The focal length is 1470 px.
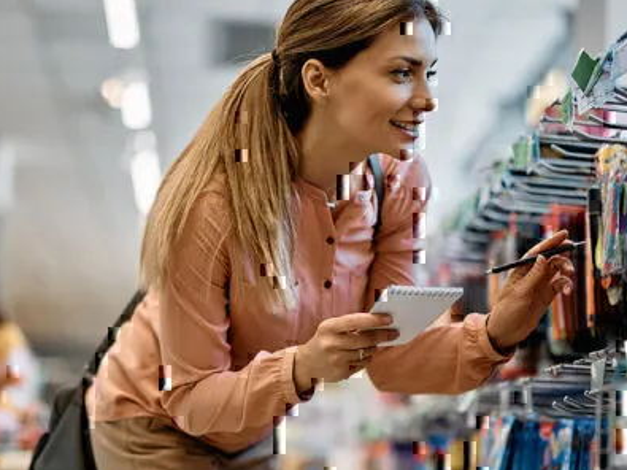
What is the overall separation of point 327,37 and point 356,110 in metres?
0.14

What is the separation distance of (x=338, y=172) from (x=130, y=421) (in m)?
0.63

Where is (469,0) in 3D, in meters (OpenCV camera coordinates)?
(0.87, -1.32, 8.27)

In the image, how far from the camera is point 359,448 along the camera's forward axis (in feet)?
25.5

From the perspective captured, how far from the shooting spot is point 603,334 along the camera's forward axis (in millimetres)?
3358

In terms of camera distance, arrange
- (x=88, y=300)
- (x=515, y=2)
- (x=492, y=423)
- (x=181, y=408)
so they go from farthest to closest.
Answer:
(x=88, y=300)
(x=515, y=2)
(x=492, y=423)
(x=181, y=408)

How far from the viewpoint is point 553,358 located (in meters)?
3.84

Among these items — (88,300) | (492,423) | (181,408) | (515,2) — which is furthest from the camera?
(88,300)

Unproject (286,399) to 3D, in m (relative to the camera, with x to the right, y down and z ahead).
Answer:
(-0.05, 0.28, 2.56)

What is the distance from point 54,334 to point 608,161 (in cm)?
2748

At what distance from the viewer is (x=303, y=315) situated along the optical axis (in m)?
2.82

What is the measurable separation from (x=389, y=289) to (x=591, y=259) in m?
0.99

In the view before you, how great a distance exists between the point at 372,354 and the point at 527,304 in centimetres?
35

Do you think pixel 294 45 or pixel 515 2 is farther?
pixel 515 2

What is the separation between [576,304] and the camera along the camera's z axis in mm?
3517

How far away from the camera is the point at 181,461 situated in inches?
111

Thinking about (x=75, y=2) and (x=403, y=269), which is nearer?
(x=403, y=269)

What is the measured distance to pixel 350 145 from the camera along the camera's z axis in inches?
107

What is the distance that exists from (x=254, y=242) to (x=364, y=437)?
4.71 meters

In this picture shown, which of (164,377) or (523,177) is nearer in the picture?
(164,377)

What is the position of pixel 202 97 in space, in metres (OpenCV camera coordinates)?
(-0.81, -1.00, 10.74)

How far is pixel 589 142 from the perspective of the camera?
10.6ft

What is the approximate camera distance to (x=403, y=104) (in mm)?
2662
